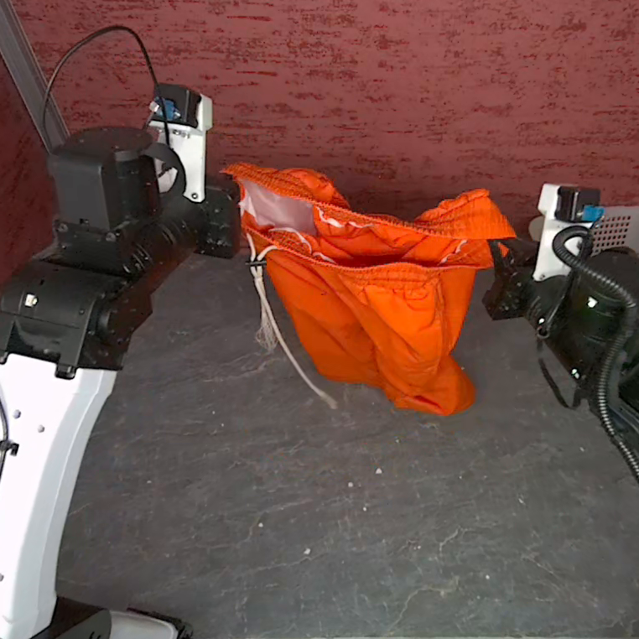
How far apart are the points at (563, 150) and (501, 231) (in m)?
0.526
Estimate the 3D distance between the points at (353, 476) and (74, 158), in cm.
66.1
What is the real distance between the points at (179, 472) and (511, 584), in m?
0.516
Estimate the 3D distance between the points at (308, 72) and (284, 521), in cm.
69.2
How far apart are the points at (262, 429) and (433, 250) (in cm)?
44.1
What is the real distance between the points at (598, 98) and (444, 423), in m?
0.592
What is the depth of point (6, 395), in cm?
39.1
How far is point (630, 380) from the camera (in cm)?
51.4
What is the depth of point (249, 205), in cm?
67.5
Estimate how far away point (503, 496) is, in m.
0.918
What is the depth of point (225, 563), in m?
0.851
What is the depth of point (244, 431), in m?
0.989
